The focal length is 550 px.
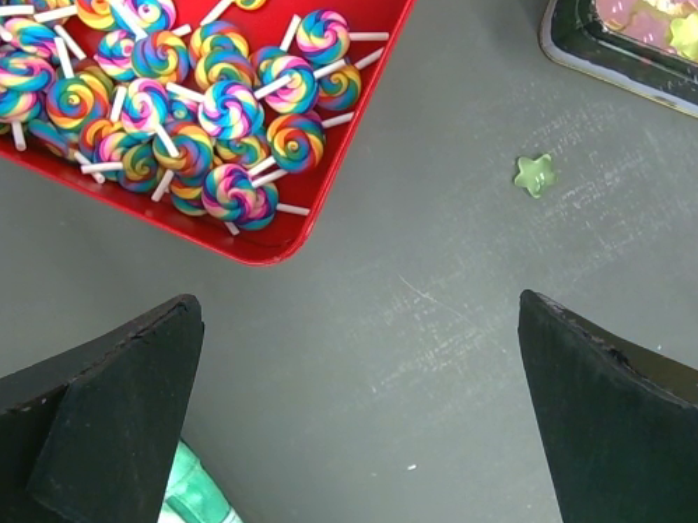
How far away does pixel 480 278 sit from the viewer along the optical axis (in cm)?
28.3

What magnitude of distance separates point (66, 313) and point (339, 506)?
177mm

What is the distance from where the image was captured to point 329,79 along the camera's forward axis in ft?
0.827

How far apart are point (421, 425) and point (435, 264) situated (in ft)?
0.289

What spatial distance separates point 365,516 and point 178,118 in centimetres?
23.1

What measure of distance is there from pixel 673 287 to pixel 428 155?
15.0cm

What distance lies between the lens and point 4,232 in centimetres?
26.9

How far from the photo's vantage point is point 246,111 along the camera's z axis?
0.784 feet

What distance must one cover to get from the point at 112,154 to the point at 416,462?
0.721ft

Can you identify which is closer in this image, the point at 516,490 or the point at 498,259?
the point at 498,259

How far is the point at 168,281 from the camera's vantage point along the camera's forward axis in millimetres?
277

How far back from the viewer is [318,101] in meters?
0.255

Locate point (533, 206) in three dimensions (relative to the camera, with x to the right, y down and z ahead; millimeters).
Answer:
(94, -28, 278)

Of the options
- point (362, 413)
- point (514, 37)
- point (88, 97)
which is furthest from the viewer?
point (362, 413)

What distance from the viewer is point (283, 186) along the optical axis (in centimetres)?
26.6

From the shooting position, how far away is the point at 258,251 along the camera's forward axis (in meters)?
0.247

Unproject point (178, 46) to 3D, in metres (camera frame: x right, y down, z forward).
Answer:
(-0.078, -0.098, 0.245)

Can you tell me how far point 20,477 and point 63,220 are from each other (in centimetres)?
22.5

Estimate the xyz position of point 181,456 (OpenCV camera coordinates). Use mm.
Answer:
(-83, 97, 275)

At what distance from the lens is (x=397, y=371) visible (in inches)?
11.46

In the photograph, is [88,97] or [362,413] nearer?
[88,97]

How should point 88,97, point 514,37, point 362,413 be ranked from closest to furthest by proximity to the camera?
point 88,97 < point 514,37 < point 362,413

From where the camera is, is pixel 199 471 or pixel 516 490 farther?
pixel 516 490
